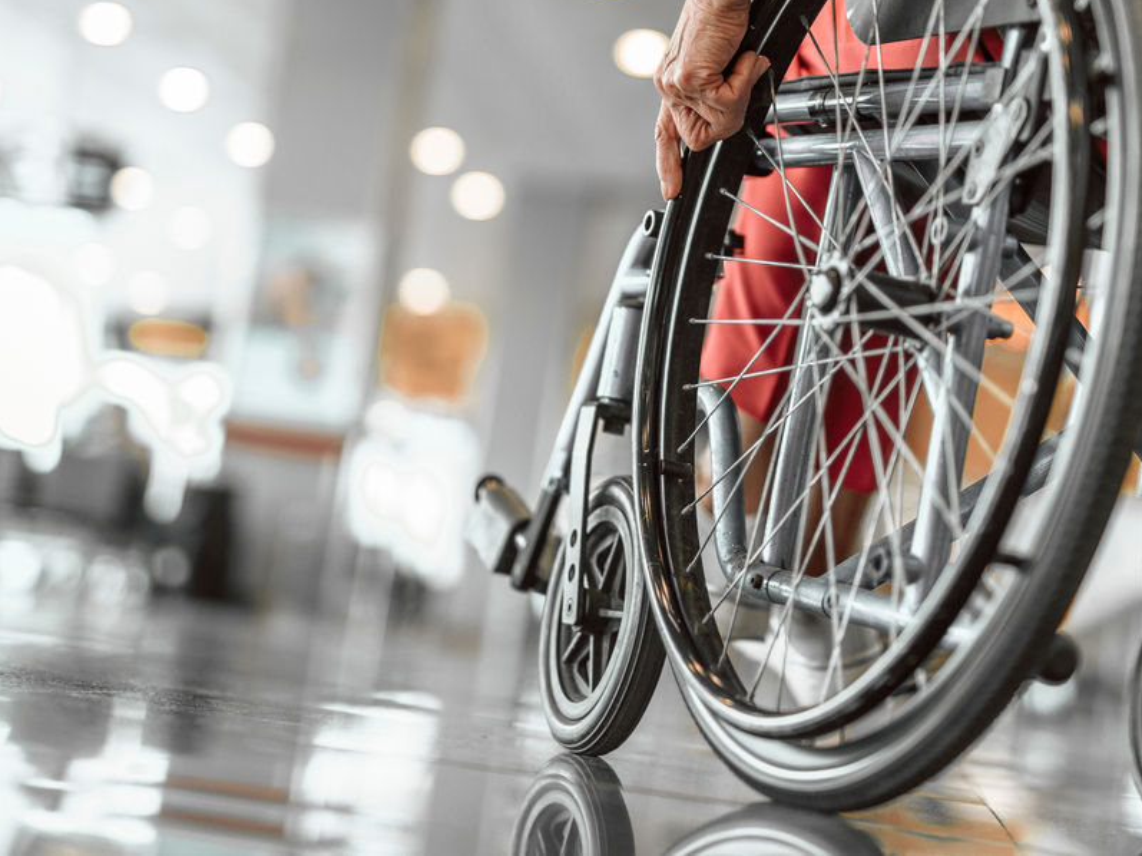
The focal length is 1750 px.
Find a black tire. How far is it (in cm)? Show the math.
Pixel: (606, 645)
Endpoints: (588, 754), (616, 479)
Size in the image = √((616 - 588)² + (754 - 479)²) = 276 px
Actual size ≈ 20.0 cm
Distance = focal length × actual size / size in the image = 1750 × 20.0 / 276 = 126.8 cm
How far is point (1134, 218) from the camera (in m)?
0.843
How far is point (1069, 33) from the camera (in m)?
0.899
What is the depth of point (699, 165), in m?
1.215
